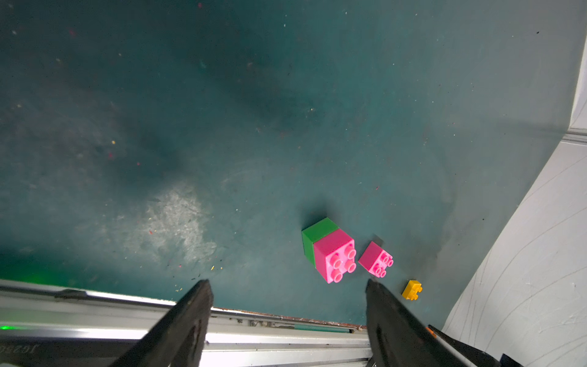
> Am I, at my fingertips, closer than 2 inches to the green brick at (319, 230)? Yes or no?
no
> I want to know how far the loose magenta brick at (376, 259) is from the camera. No need to be exact.
Looks like 10 inches.
> tool tip to the yellow brick at (412, 289), distance please
No need to be exact.
That's about 15 inches.
> Before grasping the loose magenta brick at (376, 259), does the gripper need to go left? Yes or no?
no
